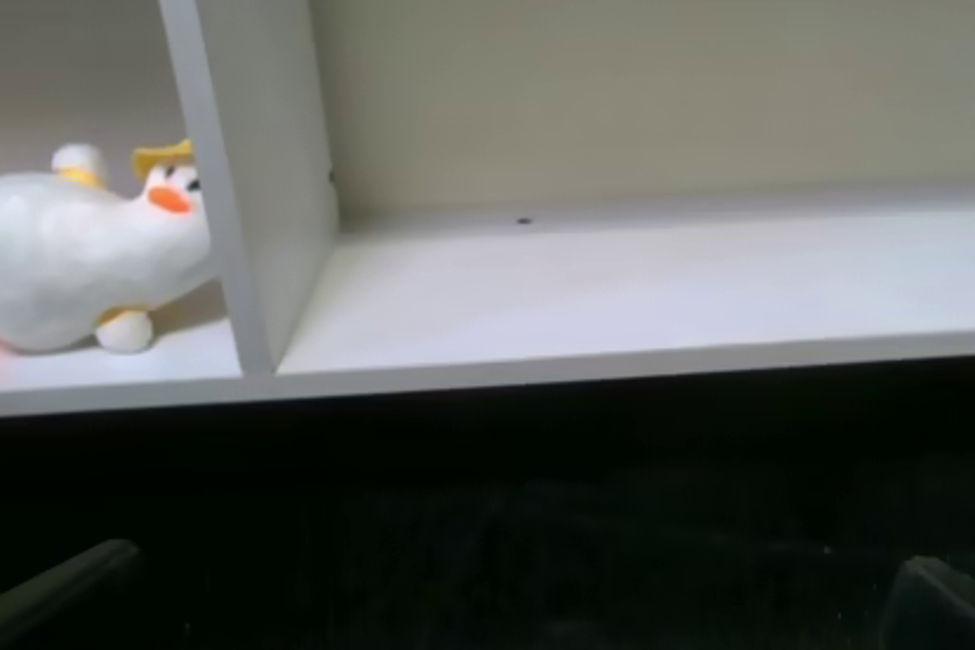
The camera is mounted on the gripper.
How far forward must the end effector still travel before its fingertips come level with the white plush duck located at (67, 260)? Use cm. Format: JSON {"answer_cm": 21.3}
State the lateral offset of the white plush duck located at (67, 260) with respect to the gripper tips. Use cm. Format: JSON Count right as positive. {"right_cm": -19.0}
